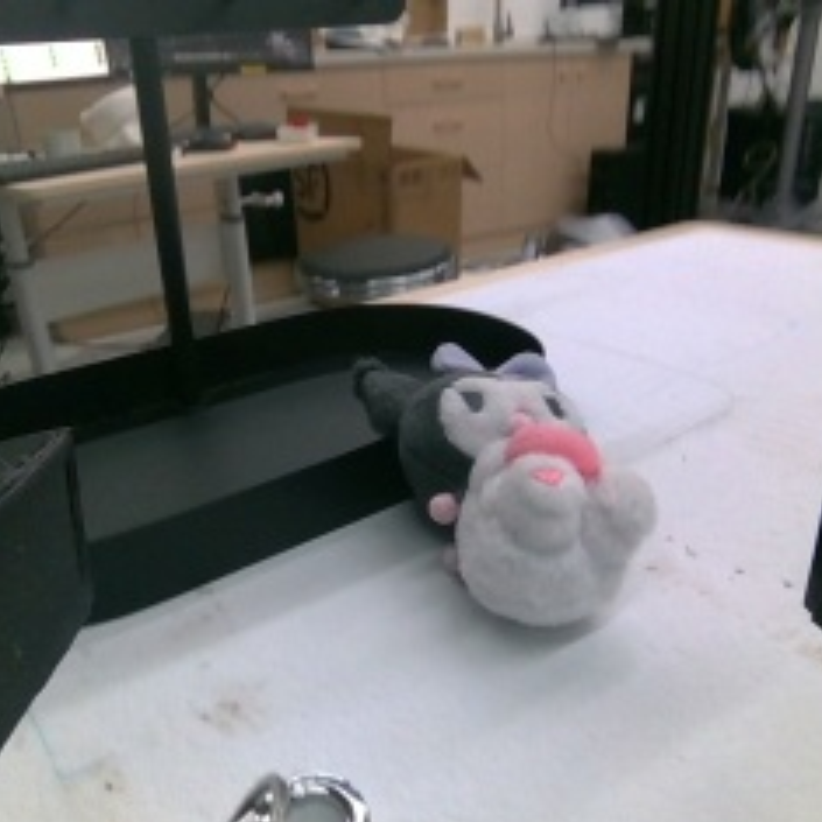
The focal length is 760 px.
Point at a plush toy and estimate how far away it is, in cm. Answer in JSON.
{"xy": [543, 508], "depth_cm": 19.7}
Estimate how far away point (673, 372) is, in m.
0.398
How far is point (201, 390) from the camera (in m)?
0.397
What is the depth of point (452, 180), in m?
2.297
